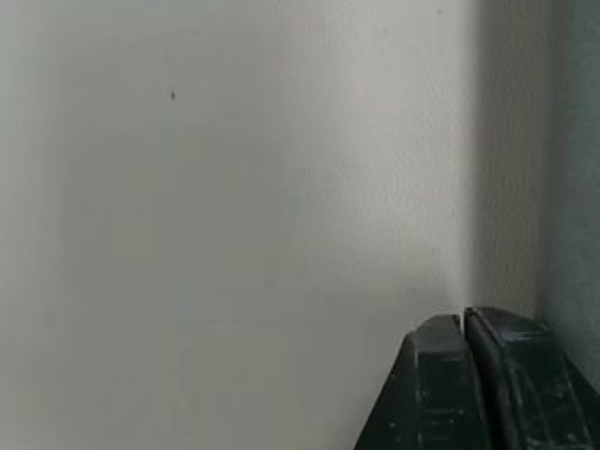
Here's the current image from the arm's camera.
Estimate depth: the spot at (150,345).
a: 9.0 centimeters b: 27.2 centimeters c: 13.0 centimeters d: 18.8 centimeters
c: 13.0 centimeters
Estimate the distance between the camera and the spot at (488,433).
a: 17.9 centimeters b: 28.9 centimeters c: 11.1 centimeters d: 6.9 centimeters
d: 6.9 centimeters
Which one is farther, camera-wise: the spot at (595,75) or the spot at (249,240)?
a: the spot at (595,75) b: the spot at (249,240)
b: the spot at (249,240)
